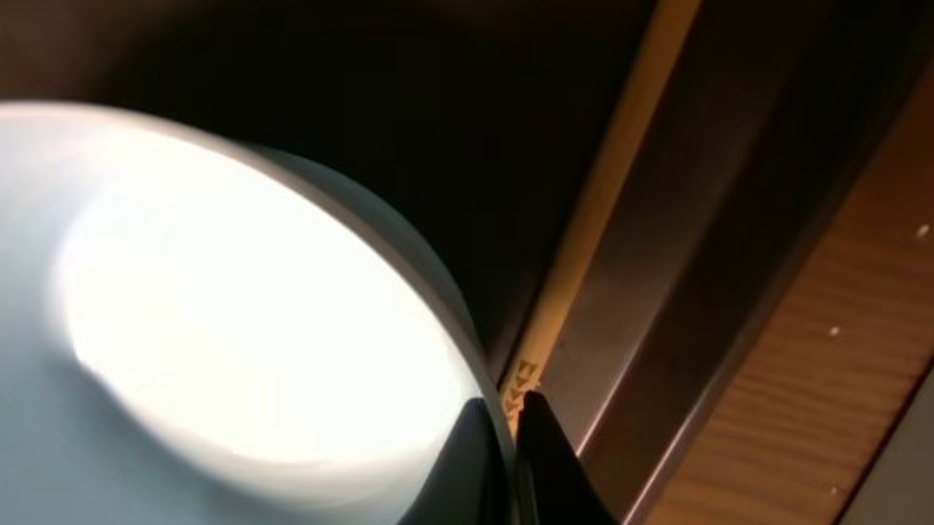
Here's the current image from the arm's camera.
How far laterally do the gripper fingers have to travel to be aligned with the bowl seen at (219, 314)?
6.4 cm to the left, roughly.
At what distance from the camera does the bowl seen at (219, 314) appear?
Approximately 12.4 cm.
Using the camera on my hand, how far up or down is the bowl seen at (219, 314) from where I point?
You need 0.5 cm up.
